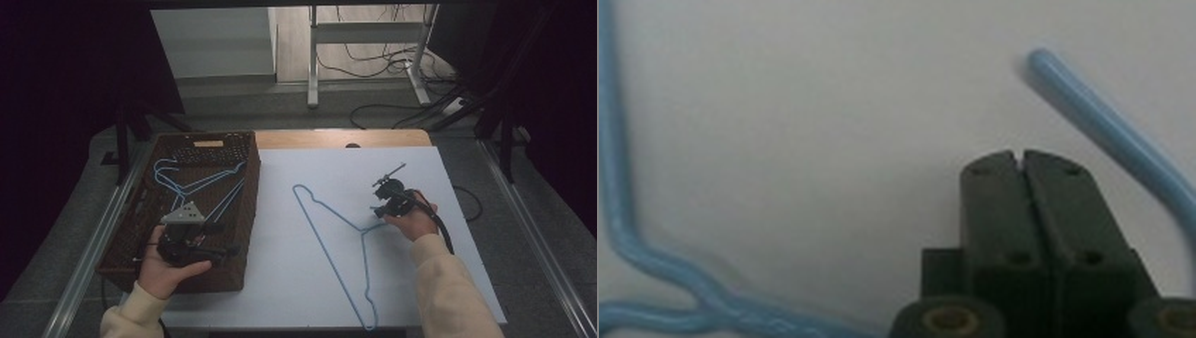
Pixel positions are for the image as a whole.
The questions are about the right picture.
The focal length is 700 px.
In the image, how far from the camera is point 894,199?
116 mm

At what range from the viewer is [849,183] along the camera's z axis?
0.12 metres

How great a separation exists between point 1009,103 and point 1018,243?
0.04m

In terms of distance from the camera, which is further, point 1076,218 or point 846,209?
point 846,209

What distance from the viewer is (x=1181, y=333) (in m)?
0.07

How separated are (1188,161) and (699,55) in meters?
0.09

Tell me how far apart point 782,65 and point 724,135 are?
0.01m

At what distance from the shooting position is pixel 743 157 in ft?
0.39

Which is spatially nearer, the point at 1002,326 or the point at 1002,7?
the point at 1002,326

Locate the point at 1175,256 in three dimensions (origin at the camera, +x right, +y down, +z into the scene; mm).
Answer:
(46, 15, 111)

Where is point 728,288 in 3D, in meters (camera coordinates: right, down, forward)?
(-0.028, 0.020, 0.117)

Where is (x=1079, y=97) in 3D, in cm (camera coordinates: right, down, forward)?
(3.1, -1.2, 11.5)

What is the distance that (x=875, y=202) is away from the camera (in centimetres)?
11.6

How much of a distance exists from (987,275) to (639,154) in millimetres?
72

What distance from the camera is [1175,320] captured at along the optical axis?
0.227 feet

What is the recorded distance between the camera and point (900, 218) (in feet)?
0.38

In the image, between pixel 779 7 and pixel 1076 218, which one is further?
pixel 779 7

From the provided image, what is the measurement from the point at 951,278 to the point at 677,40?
68mm

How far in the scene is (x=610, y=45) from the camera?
123 millimetres

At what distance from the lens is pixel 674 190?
11.9cm
